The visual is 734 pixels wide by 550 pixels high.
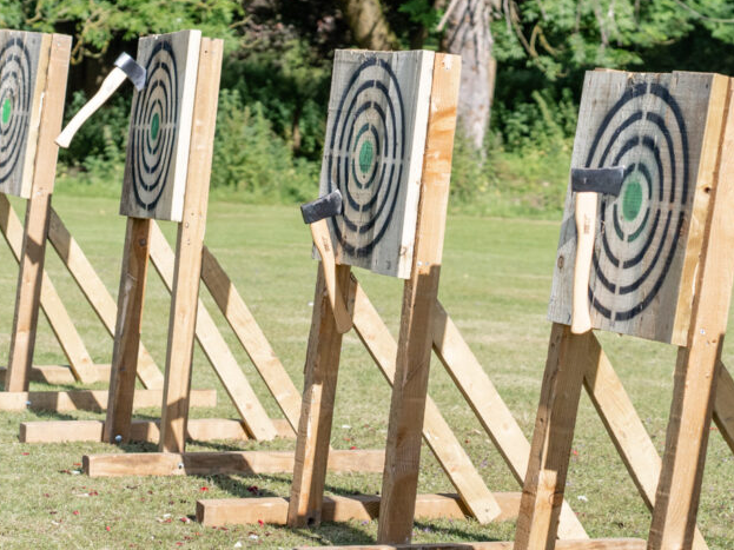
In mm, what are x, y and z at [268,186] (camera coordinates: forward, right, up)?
(52766, -1707, 1525)

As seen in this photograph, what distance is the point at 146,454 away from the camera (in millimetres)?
14336

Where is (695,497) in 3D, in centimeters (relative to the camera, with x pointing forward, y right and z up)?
(901, 97, -66)

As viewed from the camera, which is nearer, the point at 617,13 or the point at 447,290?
the point at 447,290

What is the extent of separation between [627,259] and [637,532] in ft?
12.3

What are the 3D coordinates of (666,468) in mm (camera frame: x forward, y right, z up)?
(9018, 884, -571)

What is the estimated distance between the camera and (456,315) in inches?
1055

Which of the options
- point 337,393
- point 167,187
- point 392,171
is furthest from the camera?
point 337,393

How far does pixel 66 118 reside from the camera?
6139cm

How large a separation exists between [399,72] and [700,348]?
310 cm

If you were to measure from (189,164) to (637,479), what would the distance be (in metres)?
4.49

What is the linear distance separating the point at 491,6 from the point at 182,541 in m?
39.6

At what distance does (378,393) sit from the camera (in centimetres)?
1920

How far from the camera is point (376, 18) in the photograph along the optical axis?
54.3 meters

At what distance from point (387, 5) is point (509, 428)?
4923 centimetres

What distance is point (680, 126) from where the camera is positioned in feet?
30.3

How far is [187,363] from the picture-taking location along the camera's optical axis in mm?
14288

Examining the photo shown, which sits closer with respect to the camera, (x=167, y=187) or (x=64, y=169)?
(x=167, y=187)

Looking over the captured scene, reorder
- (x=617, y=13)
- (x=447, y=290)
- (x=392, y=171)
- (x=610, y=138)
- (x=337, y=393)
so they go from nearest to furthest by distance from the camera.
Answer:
(x=610, y=138) < (x=392, y=171) < (x=337, y=393) < (x=447, y=290) < (x=617, y=13)

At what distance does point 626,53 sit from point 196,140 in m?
41.5

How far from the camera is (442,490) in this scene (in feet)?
47.7

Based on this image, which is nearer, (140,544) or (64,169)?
(140,544)

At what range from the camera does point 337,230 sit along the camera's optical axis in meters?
12.5
